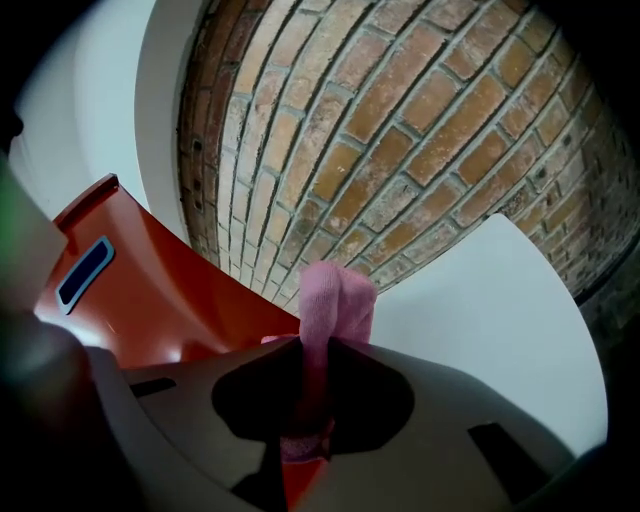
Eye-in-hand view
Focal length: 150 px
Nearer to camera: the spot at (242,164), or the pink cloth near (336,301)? The pink cloth near (336,301).
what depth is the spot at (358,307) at 4.1 inches.
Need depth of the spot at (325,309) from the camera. 3.8 inches.
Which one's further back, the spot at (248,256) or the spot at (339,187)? The spot at (248,256).
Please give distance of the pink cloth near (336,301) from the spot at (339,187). 9.1 inches.
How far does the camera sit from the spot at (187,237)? 21.5 inches.
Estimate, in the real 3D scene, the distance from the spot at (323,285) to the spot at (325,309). 0.6 inches.
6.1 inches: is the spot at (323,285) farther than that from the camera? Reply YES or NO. NO.
